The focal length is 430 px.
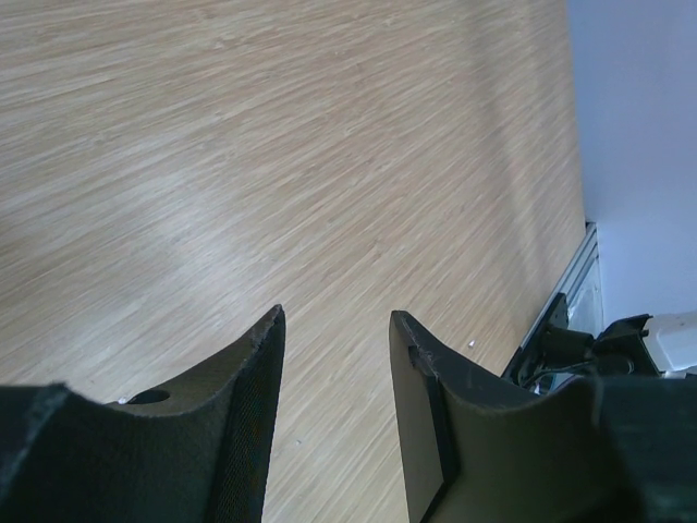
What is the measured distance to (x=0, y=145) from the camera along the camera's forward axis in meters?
0.176

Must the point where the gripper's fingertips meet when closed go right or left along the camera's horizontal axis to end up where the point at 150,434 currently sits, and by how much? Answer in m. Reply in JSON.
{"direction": "left", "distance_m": 0.018}

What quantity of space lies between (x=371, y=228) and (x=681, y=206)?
64.0 cm

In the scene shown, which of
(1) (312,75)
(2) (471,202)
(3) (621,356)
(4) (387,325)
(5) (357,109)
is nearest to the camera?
(1) (312,75)

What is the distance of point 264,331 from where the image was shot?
11.9 centimetres

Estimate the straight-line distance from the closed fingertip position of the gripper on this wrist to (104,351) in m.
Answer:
0.136

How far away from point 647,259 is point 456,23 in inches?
24.44

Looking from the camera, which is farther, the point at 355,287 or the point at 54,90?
the point at 355,287

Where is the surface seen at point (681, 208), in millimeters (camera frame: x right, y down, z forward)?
(551, -92, 702)

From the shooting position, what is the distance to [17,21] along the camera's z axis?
177mm

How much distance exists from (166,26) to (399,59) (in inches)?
7.87

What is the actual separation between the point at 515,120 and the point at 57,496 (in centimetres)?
57.9

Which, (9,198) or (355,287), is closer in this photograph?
(9,198)

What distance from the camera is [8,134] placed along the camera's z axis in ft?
0.582

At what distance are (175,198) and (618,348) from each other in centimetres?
55.7

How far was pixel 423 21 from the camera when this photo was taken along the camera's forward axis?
37.6 centimetres

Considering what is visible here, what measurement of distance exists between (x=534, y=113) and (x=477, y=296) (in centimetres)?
26.9

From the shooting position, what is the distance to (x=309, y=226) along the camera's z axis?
0.988 feet

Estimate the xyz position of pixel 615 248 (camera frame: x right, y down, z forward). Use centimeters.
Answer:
(50.7, -2.8, 80.7)

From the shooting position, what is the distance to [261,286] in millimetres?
276

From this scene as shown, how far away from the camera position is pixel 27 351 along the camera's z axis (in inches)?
7.40

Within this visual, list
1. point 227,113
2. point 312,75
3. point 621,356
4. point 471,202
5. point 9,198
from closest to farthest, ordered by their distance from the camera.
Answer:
point 9,198 < point 227,113 < point 312,75 < point 471,202 < point 621,356

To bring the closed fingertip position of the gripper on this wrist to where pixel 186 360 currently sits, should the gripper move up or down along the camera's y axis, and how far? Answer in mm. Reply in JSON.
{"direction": "down", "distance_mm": 37}

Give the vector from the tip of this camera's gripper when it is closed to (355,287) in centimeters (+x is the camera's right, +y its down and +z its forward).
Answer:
(0.8, 0.0, 19.1)

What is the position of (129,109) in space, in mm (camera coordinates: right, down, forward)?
(-109, -77, 210)

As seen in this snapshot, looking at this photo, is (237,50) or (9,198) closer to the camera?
(9,198)

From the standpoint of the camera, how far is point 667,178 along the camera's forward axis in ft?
2.263
